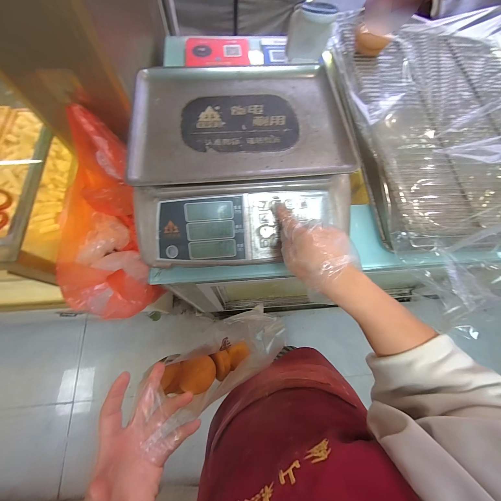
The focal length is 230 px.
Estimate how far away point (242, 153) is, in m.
0.342
